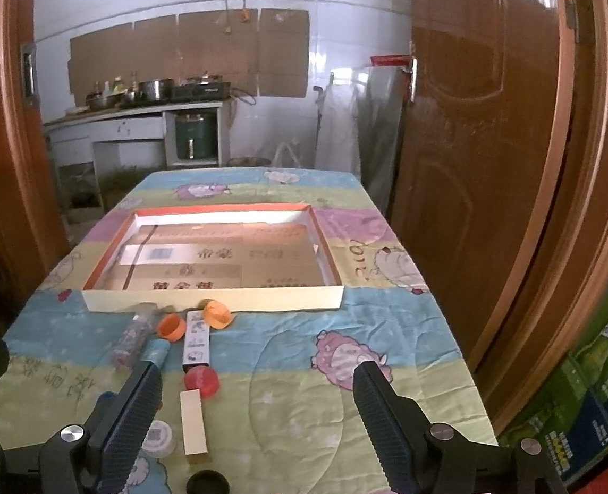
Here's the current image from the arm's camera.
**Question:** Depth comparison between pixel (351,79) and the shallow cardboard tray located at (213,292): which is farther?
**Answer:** pixel (351,79)

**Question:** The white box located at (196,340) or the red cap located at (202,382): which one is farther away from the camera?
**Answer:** white box

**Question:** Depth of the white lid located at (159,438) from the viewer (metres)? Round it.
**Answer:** 0.20

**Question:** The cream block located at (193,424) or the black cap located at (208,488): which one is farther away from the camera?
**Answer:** cream block

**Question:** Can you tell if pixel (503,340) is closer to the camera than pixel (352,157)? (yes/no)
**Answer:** yes

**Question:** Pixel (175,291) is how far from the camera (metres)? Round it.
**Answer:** 0.32

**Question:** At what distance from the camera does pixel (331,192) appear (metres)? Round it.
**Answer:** 0.71

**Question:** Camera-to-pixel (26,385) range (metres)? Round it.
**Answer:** 0.21

